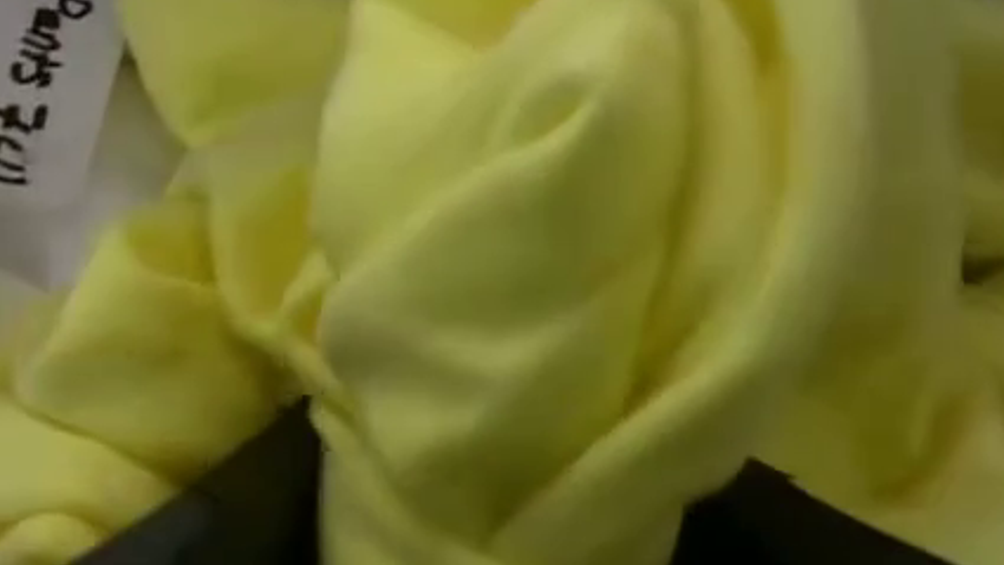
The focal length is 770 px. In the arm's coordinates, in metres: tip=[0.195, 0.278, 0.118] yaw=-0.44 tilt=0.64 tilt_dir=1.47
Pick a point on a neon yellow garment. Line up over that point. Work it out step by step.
Neon yellow garment: at (589, 270)
Where the gripper would land: (473, 431)
Offset right in the image ≈ 0.017 m
Offset up in the image ≈ 0.010 m
Image right, in the arm's axes = (cos(yaw), sin(yaw)) = (cos(-0.44), sin(-0.44)) = (0.905, -0.426)
Image up, in the arm's axes = (-sin(yaw), cos(yaw)) = (0.426, 0.905)
Move = offset right × image right + offset up × image up = 0.017 × (0.905, -0.426) + 0.010 × (0.426, 0.905) = (0.020, 0.002) m
Goal = tip + move = (0.195, 0.278) + (0.020, 0.002) = (0.215, 0.280) m
Distance to move = √(0.020² + 0.002²) = 0.02010 m
Lined up already (within 0.02 m)? 0.02010 ≥ 0.02, so no
